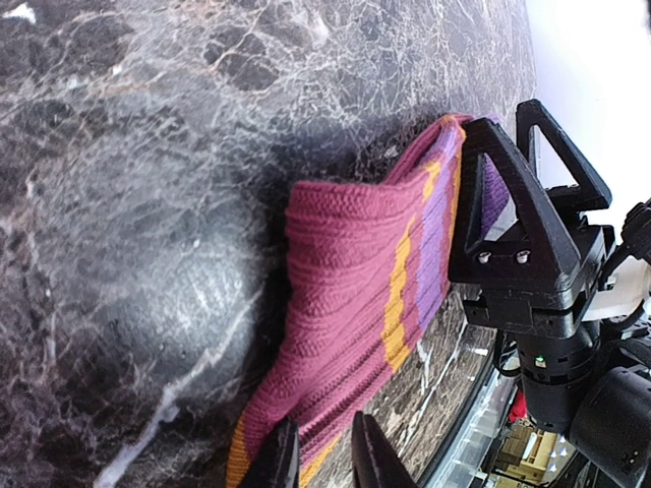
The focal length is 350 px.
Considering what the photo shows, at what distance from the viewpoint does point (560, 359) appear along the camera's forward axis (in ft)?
0.514

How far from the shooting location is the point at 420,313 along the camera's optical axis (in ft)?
0.456

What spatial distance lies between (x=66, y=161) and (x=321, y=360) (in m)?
0.076

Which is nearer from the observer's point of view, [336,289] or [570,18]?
[336,289]

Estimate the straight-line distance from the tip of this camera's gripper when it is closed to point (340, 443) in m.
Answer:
0.047

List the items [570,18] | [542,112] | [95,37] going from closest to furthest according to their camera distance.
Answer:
1. [95,37]
2. [542,112]
3. [570,18]

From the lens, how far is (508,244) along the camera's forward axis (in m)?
0.144

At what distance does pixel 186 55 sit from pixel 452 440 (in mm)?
363

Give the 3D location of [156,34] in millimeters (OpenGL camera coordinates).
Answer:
(-31, 40, -53)

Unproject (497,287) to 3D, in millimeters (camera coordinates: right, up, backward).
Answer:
(83, -19, -146)

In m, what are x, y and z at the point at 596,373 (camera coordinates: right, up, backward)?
(0.162, -0.075, -0.148)

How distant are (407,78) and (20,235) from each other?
13.2cm

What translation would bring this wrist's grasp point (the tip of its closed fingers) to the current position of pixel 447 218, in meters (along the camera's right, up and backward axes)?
(0.052, 0.063, -0.048)

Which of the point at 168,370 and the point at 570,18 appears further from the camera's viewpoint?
the point at 570,18

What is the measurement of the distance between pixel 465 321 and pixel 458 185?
0.404 ft

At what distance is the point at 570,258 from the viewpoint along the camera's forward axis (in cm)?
11.8

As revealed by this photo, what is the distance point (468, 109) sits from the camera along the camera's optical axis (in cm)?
17.9

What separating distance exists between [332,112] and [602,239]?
0.158 m

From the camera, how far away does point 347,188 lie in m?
0.073

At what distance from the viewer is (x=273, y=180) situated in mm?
82

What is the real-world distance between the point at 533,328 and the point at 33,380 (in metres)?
0.179

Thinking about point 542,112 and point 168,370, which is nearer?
point 168,370

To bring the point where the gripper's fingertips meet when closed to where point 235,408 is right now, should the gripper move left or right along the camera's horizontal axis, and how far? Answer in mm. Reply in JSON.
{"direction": "left", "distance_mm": 23}

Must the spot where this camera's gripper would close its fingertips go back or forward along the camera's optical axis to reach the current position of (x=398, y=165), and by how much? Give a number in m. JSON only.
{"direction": "forward", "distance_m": 0.025}

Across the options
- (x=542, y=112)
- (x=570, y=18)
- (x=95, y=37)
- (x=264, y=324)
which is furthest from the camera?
(x=570, y=18)

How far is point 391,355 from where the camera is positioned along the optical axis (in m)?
0.123

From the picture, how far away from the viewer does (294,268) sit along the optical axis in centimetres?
8.0
